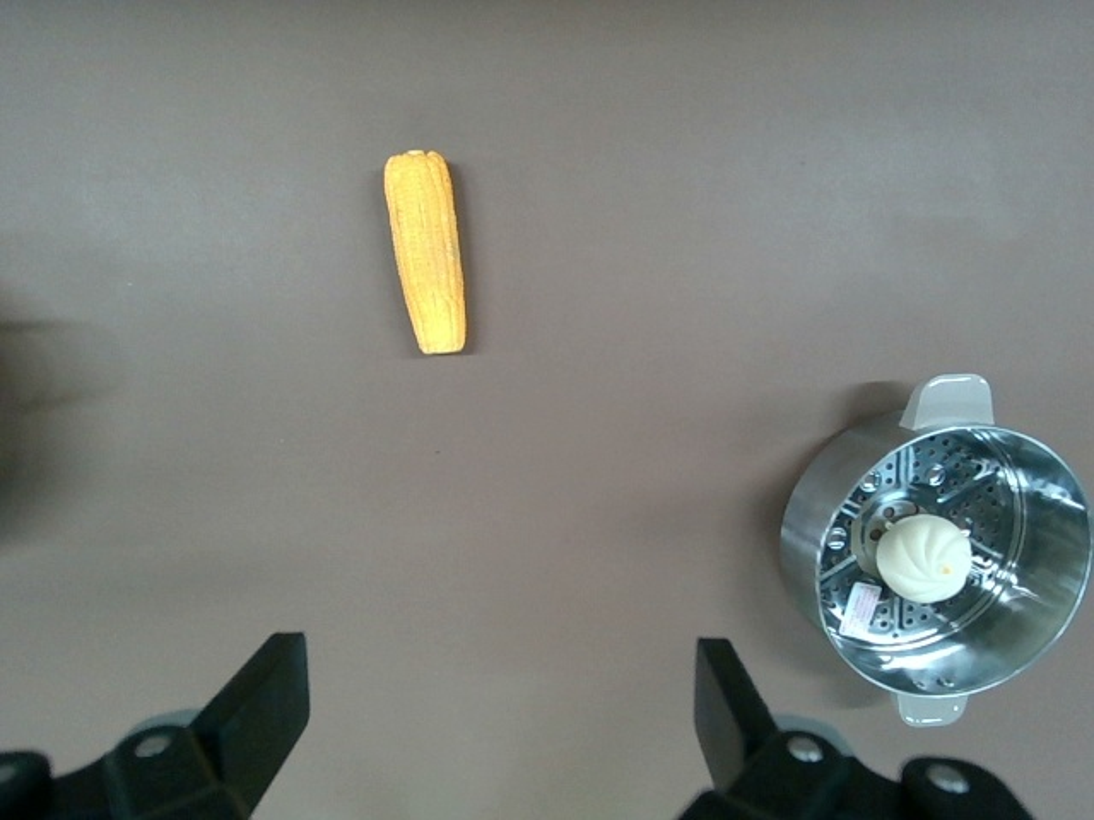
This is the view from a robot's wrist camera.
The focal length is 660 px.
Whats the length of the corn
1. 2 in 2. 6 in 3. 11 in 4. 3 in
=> 2. 6 in
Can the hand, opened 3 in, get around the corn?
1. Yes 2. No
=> 1. Yes
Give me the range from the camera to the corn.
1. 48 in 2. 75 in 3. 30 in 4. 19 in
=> 4. 19 in
